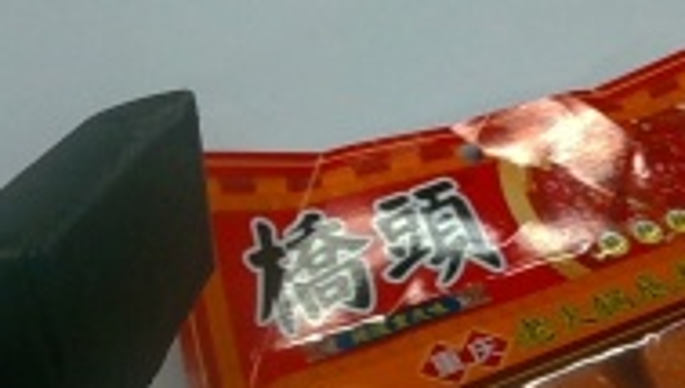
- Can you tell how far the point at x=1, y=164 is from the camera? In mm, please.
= 244
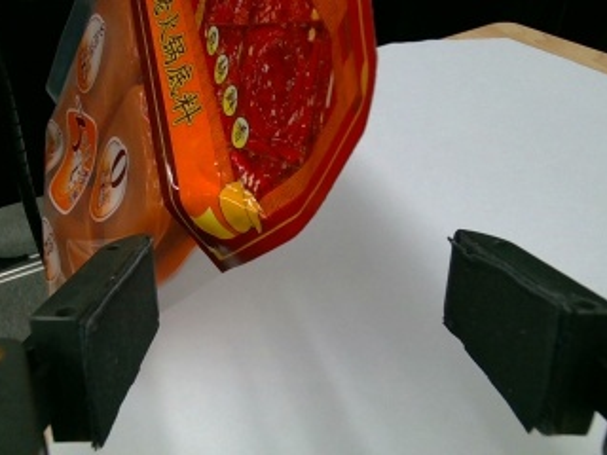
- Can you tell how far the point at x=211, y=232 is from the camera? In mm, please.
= 131
